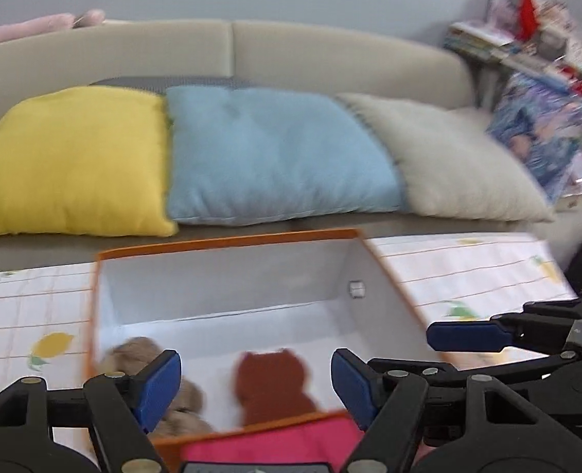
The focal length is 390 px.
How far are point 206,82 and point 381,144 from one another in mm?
458

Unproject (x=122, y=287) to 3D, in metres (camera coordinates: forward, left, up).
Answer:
(0.384, 0.181, -0.054)

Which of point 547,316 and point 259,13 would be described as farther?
point 259,13

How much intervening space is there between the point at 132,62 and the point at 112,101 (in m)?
0.427

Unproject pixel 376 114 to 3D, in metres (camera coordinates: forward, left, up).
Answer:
(0.814, -0.193, 0.274)

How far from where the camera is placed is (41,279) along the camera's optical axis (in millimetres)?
446

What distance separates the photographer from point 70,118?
0.601m

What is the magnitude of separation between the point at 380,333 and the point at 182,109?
1.801 ft

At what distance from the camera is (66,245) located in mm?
519

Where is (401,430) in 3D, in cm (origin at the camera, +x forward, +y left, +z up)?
(7.1, -2.4, -4.0)

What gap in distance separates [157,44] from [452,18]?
4.027 feet

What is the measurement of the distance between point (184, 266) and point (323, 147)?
362mm

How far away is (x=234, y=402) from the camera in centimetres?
36.4

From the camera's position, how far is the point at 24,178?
48.8cm

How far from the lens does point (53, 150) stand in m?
0.532

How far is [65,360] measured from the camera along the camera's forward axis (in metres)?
0.362

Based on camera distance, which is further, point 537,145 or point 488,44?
point 488,44

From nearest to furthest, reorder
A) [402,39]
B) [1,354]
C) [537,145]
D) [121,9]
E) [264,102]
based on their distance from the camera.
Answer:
1. [1,354]
2. [264,102]
3. [537,145]
4. [121,9]
5. [402,39]

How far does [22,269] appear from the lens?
485mm

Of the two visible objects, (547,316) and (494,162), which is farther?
(494,162)

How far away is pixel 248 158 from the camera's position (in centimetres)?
60.0

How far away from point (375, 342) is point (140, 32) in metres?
1.097

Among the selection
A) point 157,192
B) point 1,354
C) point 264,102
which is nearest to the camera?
point 1,354
